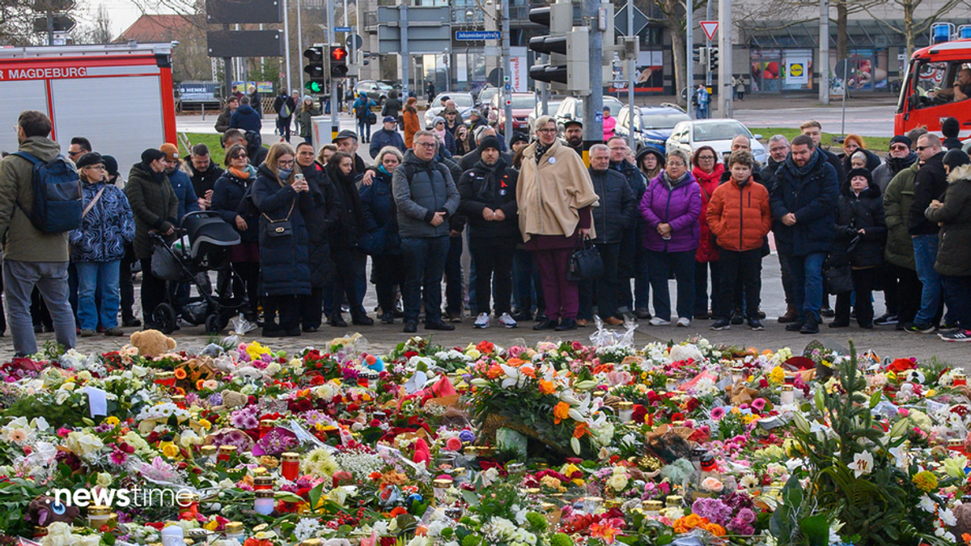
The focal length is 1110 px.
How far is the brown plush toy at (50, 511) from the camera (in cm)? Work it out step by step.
Opposite edges: (28, 505), (76, 517)
Physical size ≈ 19.5 cm
Size in pixels = sqrt((76 - 28)^2 + (517 - 505)^2) = 49 px
Depth = focal length * physical size / size in pixels = 1110 * 19.5 / 49 = 441.7 cm
